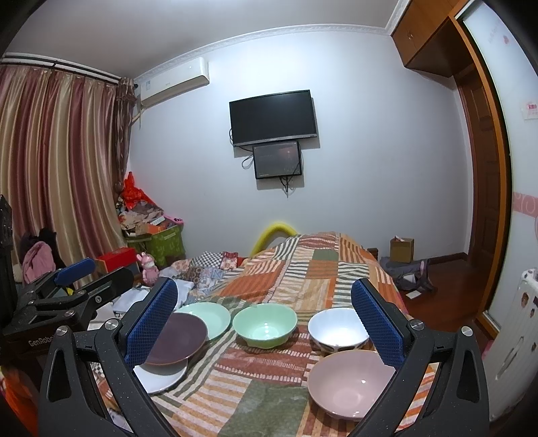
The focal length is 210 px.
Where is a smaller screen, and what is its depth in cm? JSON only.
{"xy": [277, 159], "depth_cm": 166.7}
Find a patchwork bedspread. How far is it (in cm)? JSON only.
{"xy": [279, 376], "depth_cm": 29.6}
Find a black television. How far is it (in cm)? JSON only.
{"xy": [273, 117], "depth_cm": 160.2}
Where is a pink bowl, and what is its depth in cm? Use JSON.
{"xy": [349, 383], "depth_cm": 25.1}
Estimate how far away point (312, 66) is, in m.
1.482
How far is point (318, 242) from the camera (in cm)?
96.2
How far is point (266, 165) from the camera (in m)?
1.698
